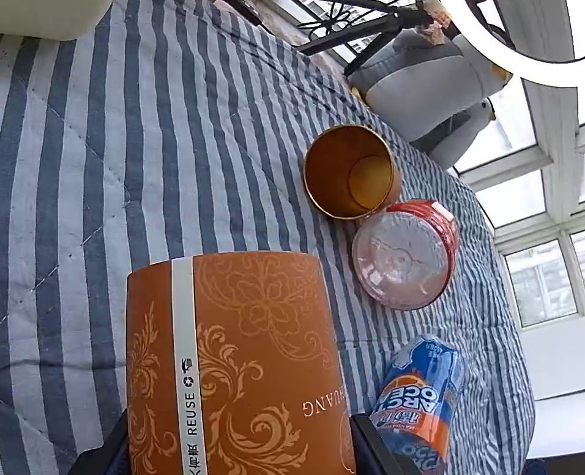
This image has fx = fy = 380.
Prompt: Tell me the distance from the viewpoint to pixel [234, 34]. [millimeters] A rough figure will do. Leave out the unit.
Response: 312

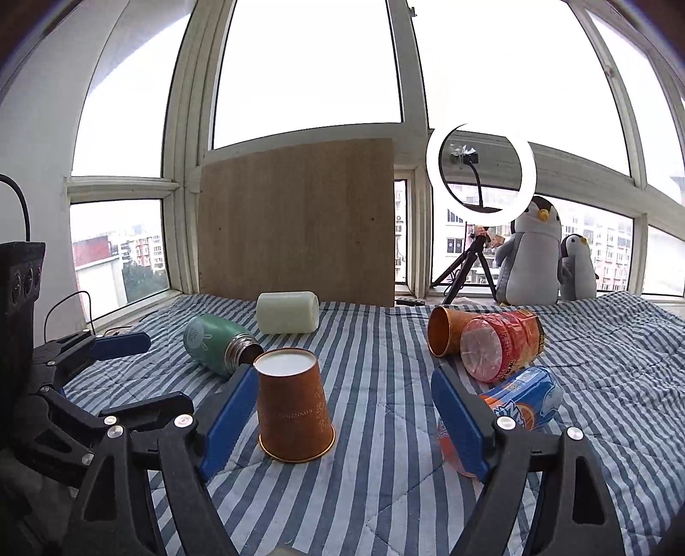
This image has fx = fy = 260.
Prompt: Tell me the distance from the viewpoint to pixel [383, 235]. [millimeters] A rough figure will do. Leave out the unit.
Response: 580

